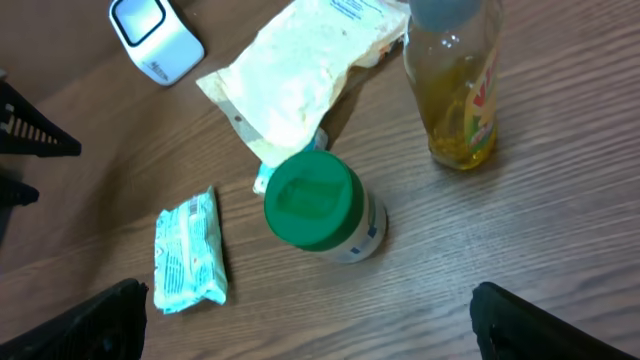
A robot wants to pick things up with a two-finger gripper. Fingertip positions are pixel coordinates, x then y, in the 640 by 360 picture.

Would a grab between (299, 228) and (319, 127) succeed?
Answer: No

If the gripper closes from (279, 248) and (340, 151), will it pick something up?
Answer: Yes

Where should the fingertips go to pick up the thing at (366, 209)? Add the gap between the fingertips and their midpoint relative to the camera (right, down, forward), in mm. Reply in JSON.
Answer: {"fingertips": [[292, 259], [358, 159]], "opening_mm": 86, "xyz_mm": [6, 22, 233]}

